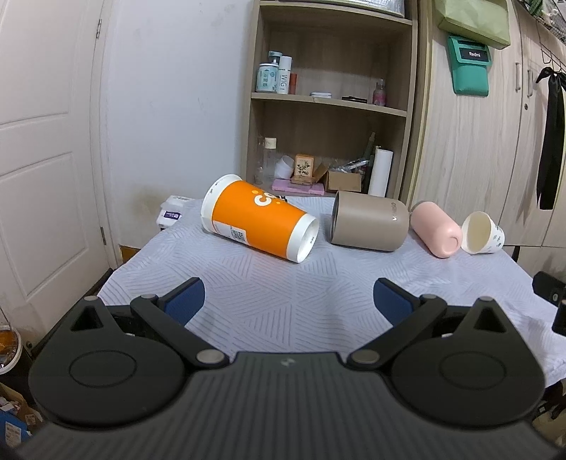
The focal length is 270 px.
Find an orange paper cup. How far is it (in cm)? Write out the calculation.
Position in the image: (236, 210)
Edges: (206, 195), (311, 247)
Size in the image = sqrt((311 - 206)^2 + (247 - 195)^2) = 117 px
True size ≈ 15.3 cm
Distance = focal length * true size / size in the image = 270 * 15.3 / 117 = 35.3 cm
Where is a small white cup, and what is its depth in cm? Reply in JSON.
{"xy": [484, 237], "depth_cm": 35.2}
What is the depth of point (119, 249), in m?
1.344
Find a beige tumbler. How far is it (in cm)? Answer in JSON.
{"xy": [364, 221], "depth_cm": 33.9}
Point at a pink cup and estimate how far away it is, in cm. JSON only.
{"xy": [439, 232], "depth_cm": 34.8}
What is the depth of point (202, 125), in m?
1.104
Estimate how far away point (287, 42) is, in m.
0.874
